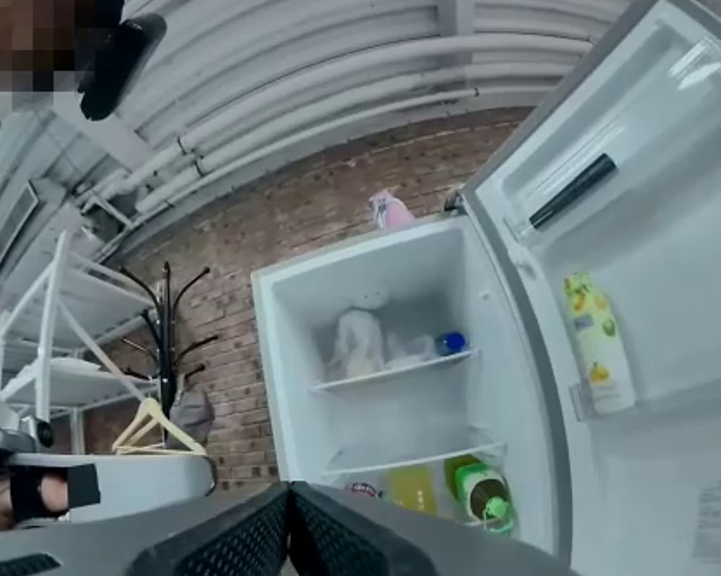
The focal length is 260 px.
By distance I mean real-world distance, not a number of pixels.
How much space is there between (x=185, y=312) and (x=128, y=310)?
1.173 feet

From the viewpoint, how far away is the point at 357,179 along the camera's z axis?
1.364 metres

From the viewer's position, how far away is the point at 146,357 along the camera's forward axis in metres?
1.115

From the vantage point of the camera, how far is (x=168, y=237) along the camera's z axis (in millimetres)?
1448

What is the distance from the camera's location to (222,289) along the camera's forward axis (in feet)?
3.939

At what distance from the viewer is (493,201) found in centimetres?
42.9

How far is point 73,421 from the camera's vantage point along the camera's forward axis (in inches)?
36.79

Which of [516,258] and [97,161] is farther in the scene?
[97,161]

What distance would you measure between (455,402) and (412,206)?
2.810 ft

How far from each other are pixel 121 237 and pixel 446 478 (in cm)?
226.2

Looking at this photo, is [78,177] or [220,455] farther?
[78,177]

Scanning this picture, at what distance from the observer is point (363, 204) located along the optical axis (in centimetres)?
128.4

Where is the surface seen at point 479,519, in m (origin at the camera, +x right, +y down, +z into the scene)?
(0.287, 0.459, 0.418)

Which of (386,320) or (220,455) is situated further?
(220,455)

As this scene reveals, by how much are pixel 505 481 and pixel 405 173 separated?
1.306 meters

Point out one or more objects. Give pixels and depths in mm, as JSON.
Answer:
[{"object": "bag", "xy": [360, 338], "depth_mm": 723}, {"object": "open fridge", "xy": [405, 301], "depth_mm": 789}]

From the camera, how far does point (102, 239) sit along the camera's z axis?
131.8 cm

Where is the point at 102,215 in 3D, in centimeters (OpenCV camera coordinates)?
(-167.9, -61.2, 125.5)
